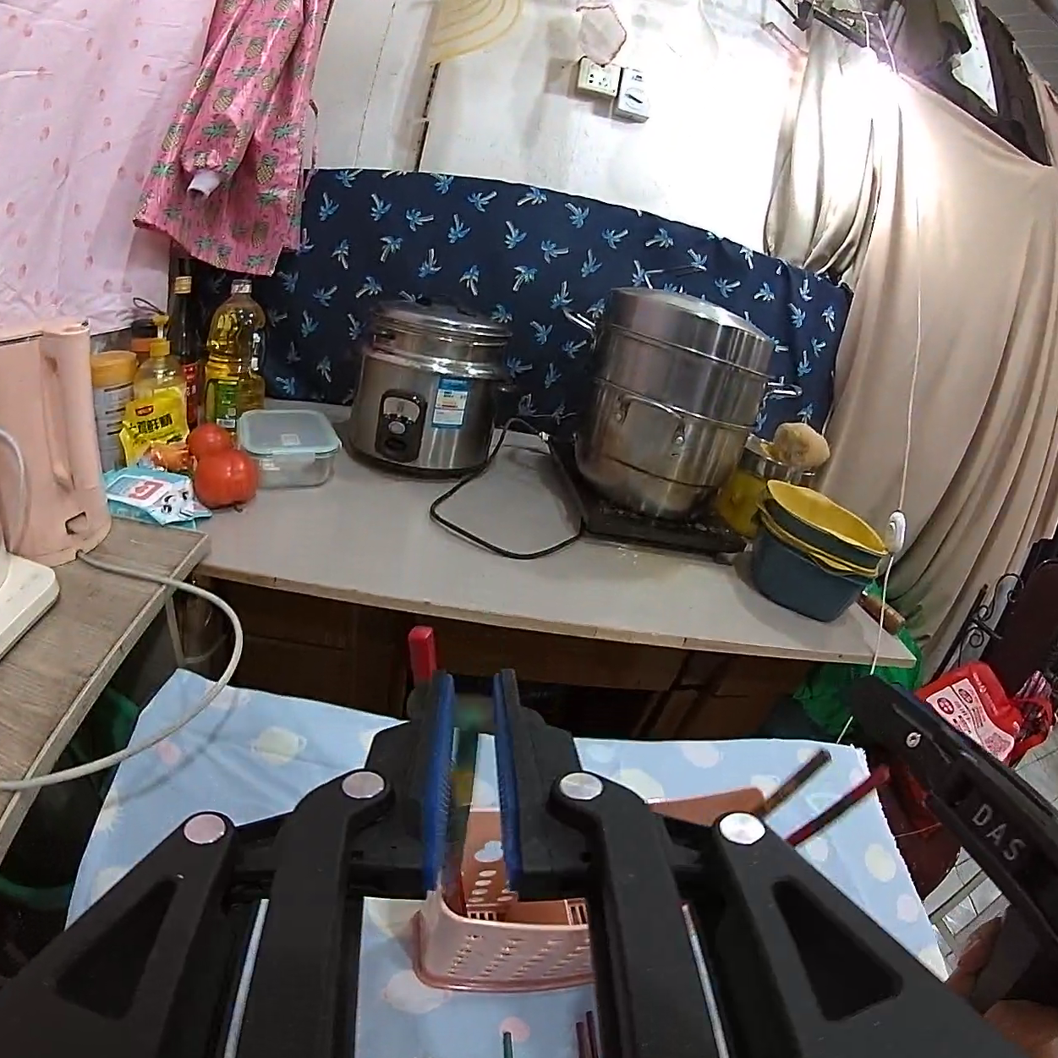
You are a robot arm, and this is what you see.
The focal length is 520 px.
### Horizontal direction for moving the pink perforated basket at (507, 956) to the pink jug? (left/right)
left

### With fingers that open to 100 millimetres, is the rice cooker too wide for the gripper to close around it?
yes

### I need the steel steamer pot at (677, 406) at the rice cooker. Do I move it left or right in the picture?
left

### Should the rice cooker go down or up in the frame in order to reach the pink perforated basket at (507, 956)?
down

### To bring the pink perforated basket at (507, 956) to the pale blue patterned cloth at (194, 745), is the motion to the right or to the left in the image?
left

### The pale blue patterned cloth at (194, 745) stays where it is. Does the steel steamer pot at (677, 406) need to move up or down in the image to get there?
down

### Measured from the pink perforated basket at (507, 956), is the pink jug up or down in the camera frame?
up

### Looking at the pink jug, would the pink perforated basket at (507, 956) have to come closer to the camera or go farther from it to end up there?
farther

